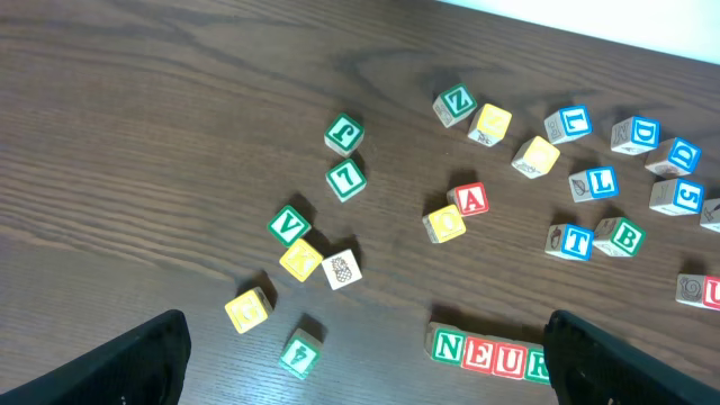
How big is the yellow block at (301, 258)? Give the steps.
Physical span ≈ 3.0 cm
Edges: (290, 271), (312, 247)
Span in the image = √((312 - 290)² + (271 - 247)²) = 33 px
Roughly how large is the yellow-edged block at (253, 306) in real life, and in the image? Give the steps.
Physical span ≈ 3.5 cm
Edges: (232, 320), (266, 299)
Span in the image = √((266 - 232)² + (320 - 299)²) = 40 px
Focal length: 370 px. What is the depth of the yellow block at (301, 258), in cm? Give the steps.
Distance from the camera = focal length · physical span / span in the image = 370 · 3.0 / 33 = 33.6 cm
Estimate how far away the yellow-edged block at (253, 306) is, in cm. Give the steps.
Distance from the camera = focal length · physical span / span in the image = 370 · 3.5 / 40 = 32.4 cm
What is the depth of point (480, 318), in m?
0.377
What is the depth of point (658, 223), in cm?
40.2
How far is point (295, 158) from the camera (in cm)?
38.6
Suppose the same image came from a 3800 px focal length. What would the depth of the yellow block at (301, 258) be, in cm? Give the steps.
Distance from the camera = focal length · physical span / span in the image = 3800 · 3.0 / 33 = 345.5 cm
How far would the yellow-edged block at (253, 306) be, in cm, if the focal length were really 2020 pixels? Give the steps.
Distance from the camera = focal length · physical span / span in the image = 2020 · 3.5 / 40 = 176.8 cm
